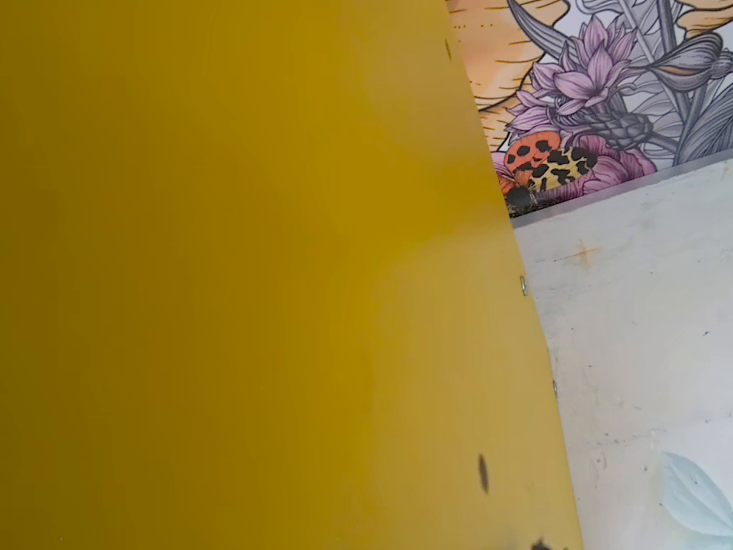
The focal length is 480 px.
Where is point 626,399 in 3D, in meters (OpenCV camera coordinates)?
(0.191, 0.087, 0.315)

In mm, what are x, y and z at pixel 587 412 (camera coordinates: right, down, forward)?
(165, 97, 324)

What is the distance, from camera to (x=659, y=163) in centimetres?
42.4

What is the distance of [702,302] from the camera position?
32.3cm

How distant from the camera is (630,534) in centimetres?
27.1

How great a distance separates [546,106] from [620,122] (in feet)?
0.243

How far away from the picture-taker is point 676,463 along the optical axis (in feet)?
0.910

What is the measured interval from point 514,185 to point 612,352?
0.185 m

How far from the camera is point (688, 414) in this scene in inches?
11.36

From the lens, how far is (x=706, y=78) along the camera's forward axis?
357mm

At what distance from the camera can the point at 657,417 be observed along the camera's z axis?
0.298 m

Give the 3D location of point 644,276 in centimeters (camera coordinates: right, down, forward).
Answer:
(23.2, 0.1, 35.8)

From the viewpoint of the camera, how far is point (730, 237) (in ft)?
1.114

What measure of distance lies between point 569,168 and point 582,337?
0.165m

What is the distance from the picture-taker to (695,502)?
0.855 ft
